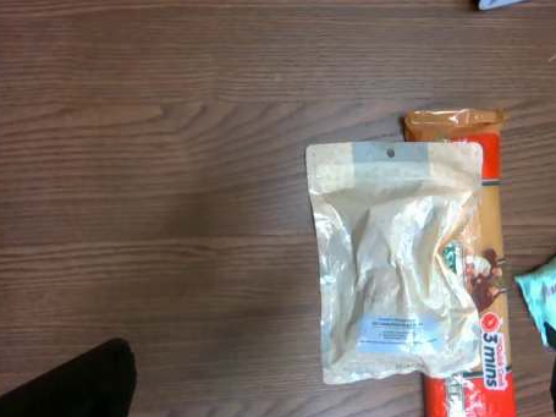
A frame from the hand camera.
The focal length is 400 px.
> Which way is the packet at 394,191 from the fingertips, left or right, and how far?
5.2cm right to line up with the packet at 394,191.
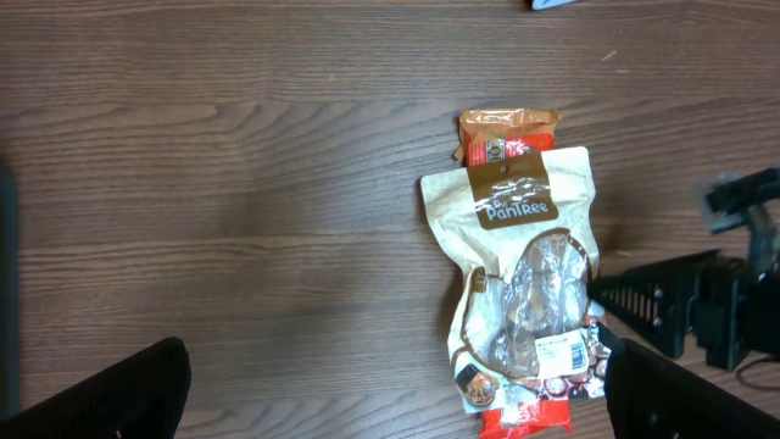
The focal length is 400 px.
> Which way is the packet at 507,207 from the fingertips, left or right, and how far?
10.4cm right to line up with the packet at 507,207.
